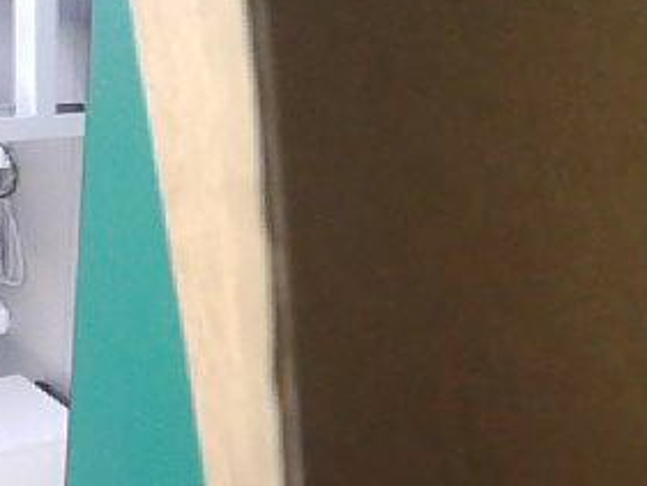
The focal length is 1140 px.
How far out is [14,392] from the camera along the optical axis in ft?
8.050

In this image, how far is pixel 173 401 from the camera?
0.493 metres

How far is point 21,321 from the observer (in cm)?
254.0

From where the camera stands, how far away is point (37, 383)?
2.501m

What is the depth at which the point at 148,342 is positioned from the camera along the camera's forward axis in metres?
0.506
